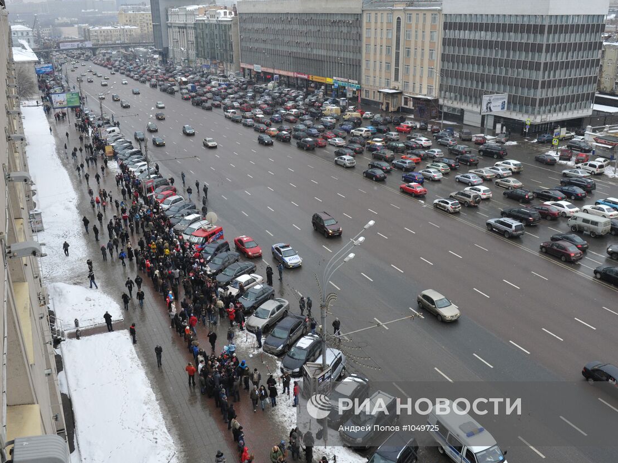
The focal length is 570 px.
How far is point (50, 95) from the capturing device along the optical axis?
76833 millimetres

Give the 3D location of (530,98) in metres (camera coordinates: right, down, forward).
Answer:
(22.88, -13.76, 59.73)

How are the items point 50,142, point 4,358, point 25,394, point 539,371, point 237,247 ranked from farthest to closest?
point 50,142 → point 237,247 → point 539,371 → point 25,394 → point 4,358

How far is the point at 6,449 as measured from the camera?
6.83 metres

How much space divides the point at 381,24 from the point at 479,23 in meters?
16.4

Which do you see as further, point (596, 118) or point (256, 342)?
point (596, 118)

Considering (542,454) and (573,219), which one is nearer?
(542,454)

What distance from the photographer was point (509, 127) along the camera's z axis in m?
63.8

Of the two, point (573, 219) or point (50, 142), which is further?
point (50, 142)

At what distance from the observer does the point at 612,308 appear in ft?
84.5

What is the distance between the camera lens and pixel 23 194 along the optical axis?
21177 mm

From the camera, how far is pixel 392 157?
175 feet

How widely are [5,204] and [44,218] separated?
30594mm

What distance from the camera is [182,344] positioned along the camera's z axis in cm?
2398

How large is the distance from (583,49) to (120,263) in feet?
175

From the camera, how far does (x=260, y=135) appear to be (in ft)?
211

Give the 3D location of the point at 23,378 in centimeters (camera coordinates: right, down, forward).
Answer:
(-448, 230, 888)

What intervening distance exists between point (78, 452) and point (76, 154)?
44.7 metres

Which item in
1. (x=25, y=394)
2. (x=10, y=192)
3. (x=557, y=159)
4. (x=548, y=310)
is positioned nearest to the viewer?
(x=25, y=394)

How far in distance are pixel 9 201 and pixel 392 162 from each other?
1634 inches

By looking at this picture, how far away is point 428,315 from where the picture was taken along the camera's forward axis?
25.5m

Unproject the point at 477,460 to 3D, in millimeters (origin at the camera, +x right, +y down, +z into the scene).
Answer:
(4727, 6433, 16162)

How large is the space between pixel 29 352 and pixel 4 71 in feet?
64.4
